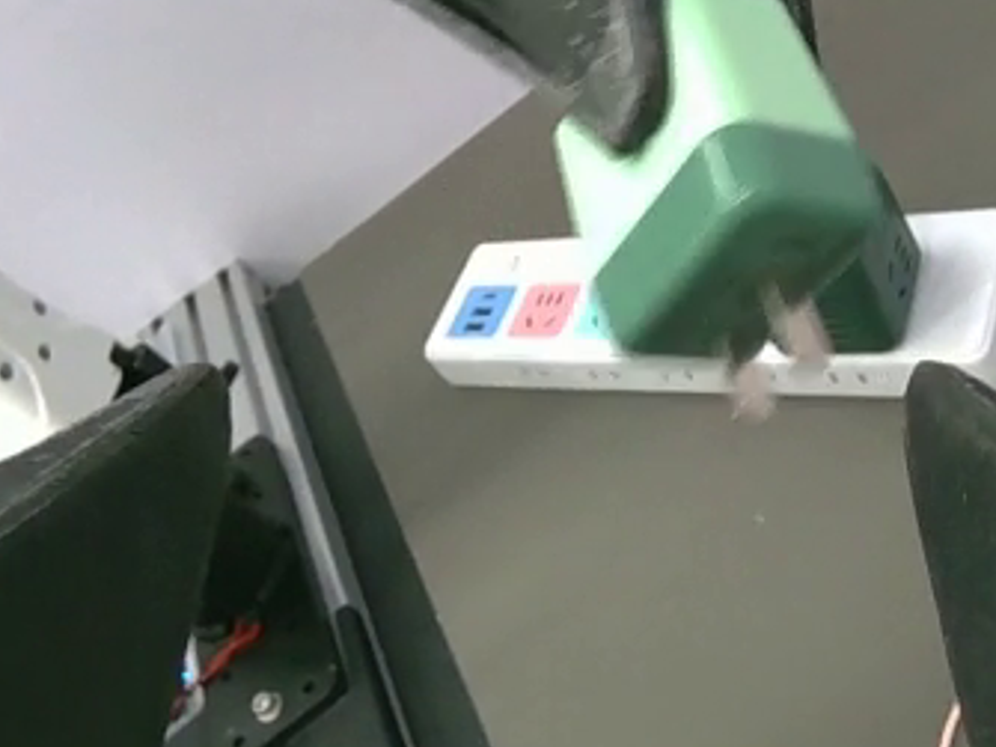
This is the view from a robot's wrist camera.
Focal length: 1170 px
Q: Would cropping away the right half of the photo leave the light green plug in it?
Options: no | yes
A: no
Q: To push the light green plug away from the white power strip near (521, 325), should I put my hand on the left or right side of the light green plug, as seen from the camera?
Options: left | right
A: left
